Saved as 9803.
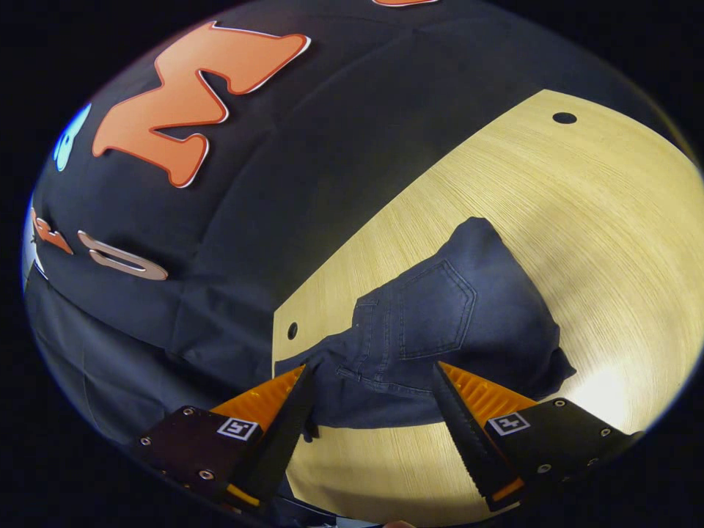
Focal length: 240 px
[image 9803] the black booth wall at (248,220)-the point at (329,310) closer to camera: the black booth wall at (248,220)
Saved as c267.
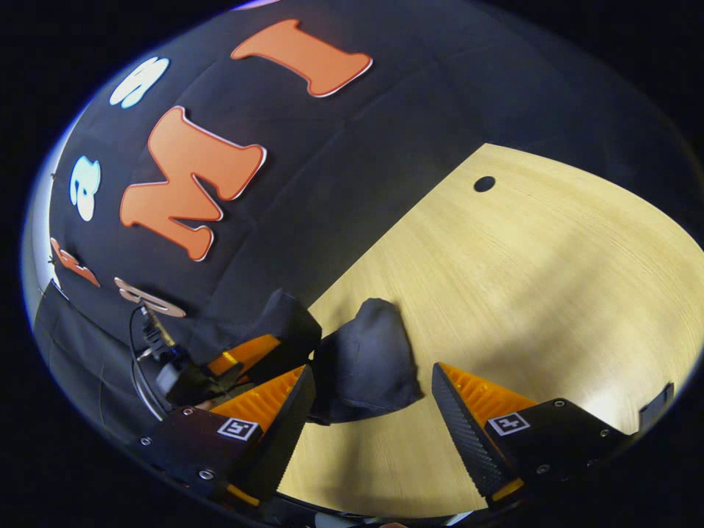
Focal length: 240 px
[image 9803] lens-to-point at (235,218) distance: 0.43 m
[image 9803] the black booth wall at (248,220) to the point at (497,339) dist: 0.47 m
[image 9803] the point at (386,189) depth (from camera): 0.48 m
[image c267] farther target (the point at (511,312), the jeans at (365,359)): the jeans at (365,359)
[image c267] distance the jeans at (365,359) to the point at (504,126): 0.78 m
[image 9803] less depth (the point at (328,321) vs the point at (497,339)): the point at (497,339)
